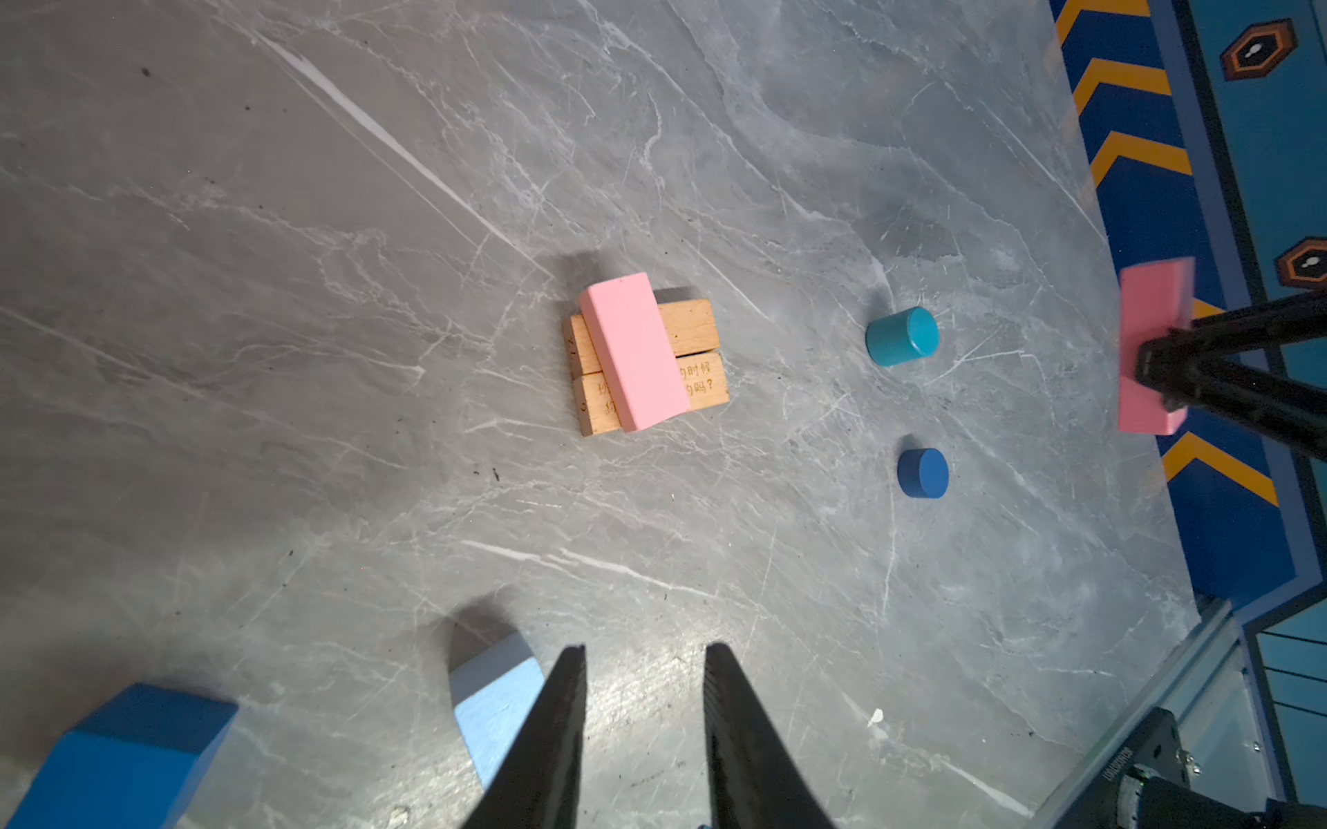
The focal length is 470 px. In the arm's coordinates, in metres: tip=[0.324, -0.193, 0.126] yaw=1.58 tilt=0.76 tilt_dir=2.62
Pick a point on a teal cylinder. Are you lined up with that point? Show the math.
Teal cylinder: pixel (900, 335)
Going straight down, the gripper lands at: (523, 581)
Gap right in the picture ≈ 0.215 m
Gap up in the picture ≈ 0.122 m
Picture right, in the arm's axes = (cos(yaw), sin(yaw)) = (cos(1.58), sin(1.58)) = (-0.009, 1.000)
Picture up, in the arm's axes = (-sin(yaw), cos(yaw)) = (-1.000, -0.009)
Move = gap right × picture right + gap up × picture up = 0.215 × (-0.009, 1.000) + 0.122 × (-1.000, -0.009) = (-0.124, 0.214) m
Goal = tip + move = (0.324, -0.193) + (-0.124, 0.214) = (0.200, 0.021) m
Distance to move = √((-0.124)² + 0.214²) = 0.247 m
Lined up (within 0.02 m)? 0.247 ≥ 0.02, so no
